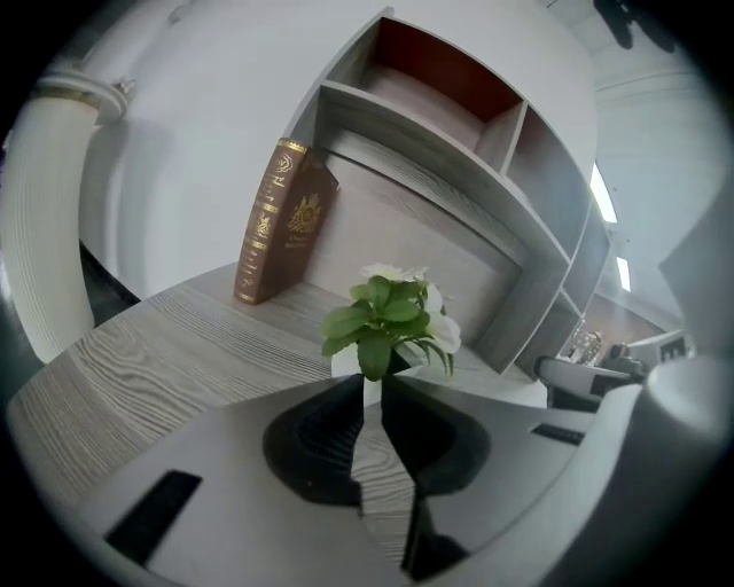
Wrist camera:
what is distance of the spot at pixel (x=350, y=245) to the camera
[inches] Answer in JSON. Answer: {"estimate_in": 14.2}
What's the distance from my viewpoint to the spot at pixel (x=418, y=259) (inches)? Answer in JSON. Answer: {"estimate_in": 15.1}
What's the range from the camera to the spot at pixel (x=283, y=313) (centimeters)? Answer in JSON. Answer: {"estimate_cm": 24.4}
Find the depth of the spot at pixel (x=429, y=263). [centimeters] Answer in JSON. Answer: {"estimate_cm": 38.7}
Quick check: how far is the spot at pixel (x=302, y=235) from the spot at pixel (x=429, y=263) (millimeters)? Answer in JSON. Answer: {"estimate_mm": 279}
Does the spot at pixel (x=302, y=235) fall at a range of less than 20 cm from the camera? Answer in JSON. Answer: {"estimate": false}
